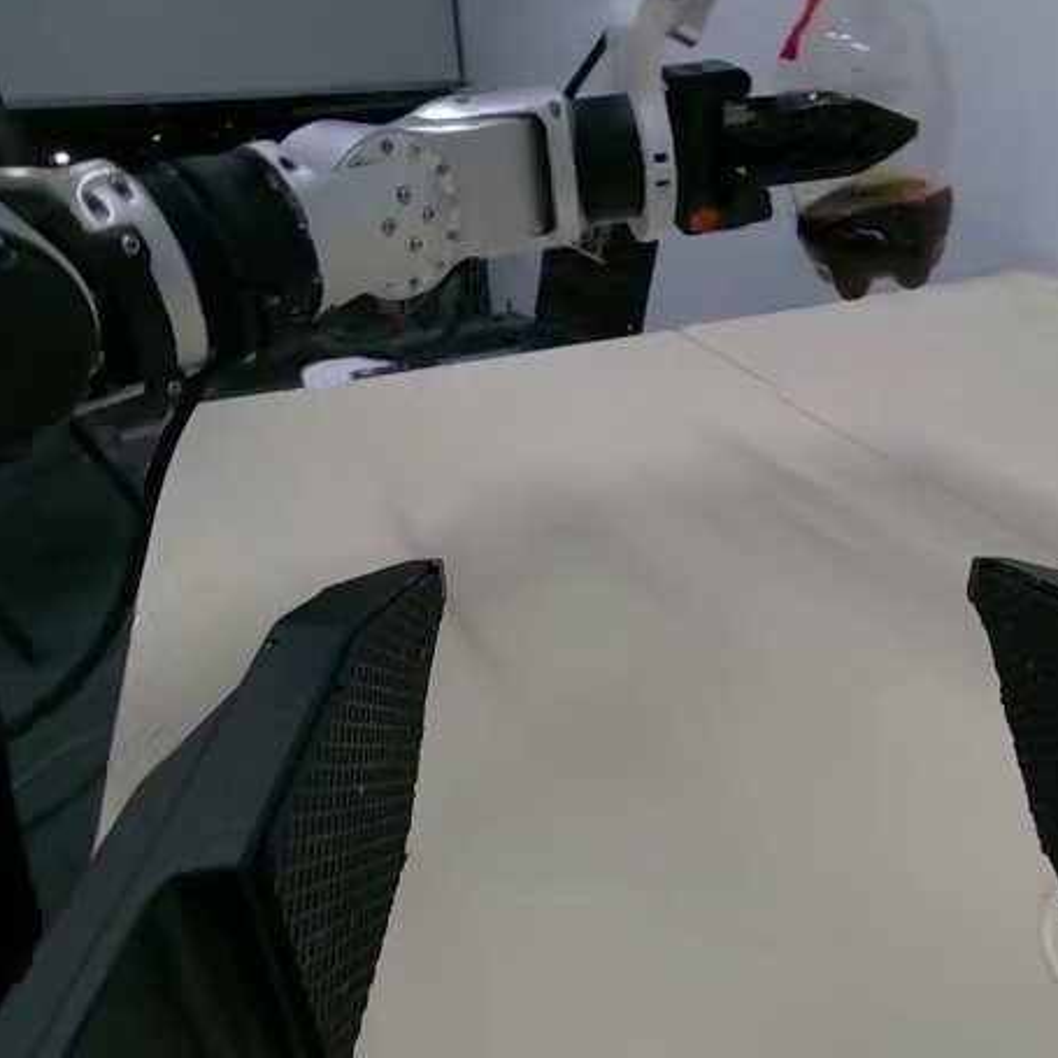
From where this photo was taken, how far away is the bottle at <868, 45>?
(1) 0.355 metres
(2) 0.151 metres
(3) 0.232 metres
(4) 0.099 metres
1
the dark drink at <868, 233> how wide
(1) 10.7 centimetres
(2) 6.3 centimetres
2
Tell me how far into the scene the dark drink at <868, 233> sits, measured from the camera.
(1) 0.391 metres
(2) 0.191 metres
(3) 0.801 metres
1
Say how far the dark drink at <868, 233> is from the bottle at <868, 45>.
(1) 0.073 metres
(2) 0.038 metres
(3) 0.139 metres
1
